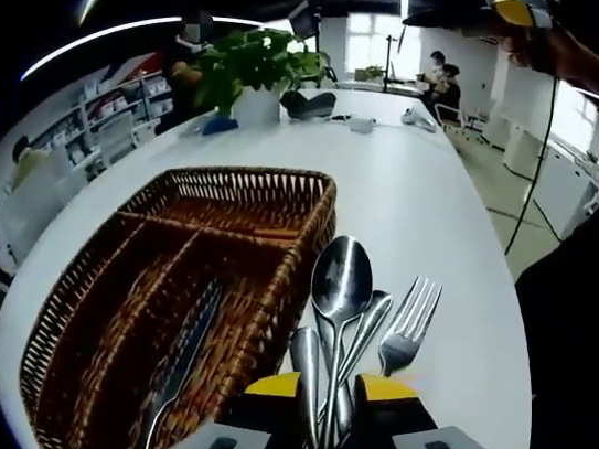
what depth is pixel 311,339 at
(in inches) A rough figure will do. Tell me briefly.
Depth: 5 inches.
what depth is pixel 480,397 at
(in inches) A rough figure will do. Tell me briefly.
Depth: 3 inches.
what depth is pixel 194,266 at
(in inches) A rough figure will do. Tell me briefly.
Depth: 7 inches.
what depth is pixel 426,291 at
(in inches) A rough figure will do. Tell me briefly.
Depth: 6 inches.
